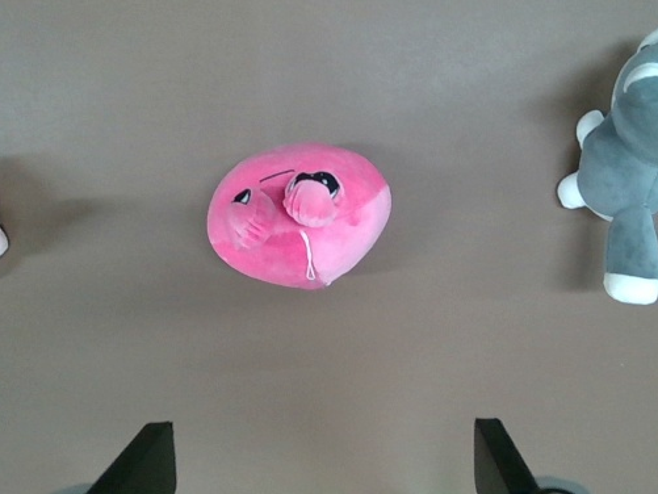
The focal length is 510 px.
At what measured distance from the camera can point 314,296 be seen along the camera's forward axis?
636 mm

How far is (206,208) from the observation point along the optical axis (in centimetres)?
61.7

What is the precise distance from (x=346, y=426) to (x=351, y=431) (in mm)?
11

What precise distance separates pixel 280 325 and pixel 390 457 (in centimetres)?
23.9

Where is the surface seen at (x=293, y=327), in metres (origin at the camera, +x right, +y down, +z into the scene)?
(-0.044, 0.102, 0.647)

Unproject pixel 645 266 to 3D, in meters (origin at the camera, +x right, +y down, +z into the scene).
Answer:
(0.315, 0.019, 0.485)

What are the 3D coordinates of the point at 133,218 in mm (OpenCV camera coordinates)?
(-235, -34, 627)

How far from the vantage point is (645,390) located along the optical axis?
0.64 metres

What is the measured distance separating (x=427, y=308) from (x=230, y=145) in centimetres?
30.8

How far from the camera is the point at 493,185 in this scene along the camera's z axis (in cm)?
58.7

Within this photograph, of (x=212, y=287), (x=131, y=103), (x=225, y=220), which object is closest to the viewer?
(x=225, y=220)

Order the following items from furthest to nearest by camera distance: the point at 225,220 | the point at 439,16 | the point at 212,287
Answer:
the point at 212,287 → the point at 439,16 → the point at 225,220

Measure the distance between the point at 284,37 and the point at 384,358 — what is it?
40.2 cm

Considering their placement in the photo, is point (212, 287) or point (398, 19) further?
point (212, 287)

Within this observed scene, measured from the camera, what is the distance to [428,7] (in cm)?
54.5

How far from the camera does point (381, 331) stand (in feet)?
2.10

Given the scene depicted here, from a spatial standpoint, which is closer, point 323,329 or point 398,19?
point 398,19

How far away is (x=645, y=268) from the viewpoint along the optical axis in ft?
1.59

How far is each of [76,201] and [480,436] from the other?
23.71 inches

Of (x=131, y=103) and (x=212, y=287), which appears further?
(x=212, y=287)

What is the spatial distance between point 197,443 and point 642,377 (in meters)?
0.59

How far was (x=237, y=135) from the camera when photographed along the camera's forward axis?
59.4cm

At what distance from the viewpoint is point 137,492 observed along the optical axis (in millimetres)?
127
